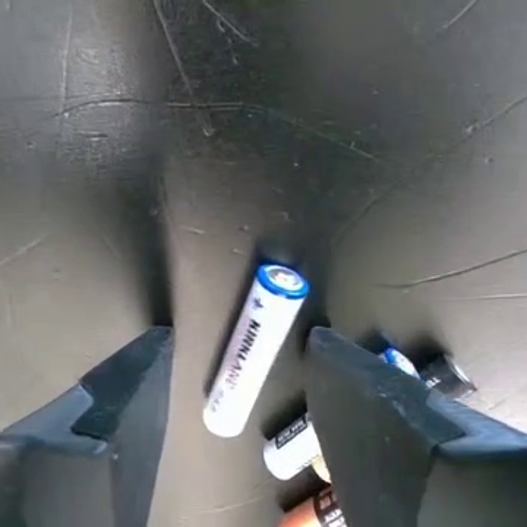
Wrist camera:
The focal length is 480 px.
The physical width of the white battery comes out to 10 millimetres.
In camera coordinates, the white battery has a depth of 102 millimetres.
